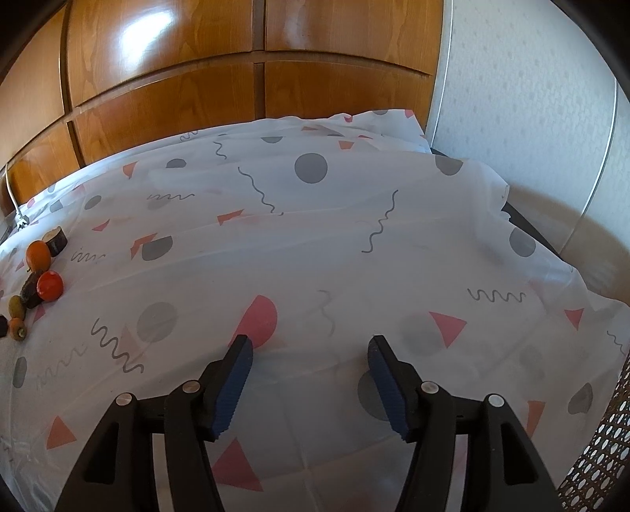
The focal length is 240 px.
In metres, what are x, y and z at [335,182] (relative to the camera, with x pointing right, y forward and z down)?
(0.025, 0.214, -0.087)

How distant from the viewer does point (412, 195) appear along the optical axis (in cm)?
20.6

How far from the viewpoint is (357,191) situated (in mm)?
214

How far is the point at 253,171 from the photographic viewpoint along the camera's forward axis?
0.735 ft

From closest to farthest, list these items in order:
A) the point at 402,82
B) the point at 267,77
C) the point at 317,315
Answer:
the point at 317,315 → the point at 267,77 → the point at 402,82

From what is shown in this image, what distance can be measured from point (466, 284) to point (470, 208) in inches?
3.53

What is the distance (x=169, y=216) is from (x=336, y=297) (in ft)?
0.595

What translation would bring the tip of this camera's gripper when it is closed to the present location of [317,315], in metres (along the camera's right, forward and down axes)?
(0.004, 0.010, -0.013)

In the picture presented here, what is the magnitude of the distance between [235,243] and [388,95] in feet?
1.531

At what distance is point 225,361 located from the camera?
0.302ft

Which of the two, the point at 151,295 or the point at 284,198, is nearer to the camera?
the point at 151,295

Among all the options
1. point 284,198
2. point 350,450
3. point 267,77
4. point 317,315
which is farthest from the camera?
point 267,77

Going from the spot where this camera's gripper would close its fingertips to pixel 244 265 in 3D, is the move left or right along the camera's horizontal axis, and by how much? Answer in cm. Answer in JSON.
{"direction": "left", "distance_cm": 4.6}

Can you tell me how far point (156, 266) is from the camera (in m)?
0.161

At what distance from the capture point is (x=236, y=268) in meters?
0.162

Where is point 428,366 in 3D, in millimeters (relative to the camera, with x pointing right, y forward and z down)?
(67, 116, 51)

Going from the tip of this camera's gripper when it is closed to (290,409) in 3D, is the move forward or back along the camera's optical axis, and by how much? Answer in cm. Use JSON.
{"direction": "back", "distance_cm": 2.8}

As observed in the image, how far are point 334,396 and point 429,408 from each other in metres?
0.053

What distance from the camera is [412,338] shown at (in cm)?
12.9

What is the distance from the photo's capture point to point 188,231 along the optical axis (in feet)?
0.621

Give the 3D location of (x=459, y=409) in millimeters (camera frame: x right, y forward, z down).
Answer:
(54, 65, 48)

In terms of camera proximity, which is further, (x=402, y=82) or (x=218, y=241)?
(x=402, y=82)

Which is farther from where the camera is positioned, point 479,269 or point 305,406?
point 479,269

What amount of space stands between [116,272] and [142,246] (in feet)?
0.113

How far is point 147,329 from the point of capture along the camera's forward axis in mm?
125

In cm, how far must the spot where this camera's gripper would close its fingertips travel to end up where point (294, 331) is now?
1.1

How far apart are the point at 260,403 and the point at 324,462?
0.041 meters
